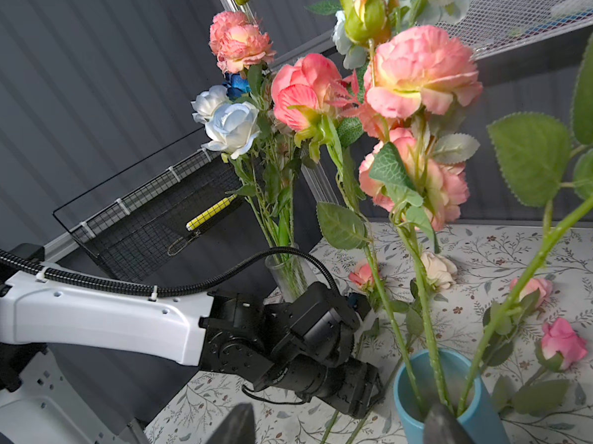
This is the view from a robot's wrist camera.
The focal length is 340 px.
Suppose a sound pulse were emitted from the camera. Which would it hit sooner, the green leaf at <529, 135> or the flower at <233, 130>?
the green leaf
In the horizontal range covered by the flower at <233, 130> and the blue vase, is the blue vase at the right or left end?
right
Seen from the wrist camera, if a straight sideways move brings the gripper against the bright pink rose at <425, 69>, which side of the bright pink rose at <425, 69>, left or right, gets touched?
left
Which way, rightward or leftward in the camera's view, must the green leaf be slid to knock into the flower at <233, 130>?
leftward
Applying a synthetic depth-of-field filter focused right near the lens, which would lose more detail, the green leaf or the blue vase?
the blue vase
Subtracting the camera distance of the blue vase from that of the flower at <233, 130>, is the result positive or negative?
positive
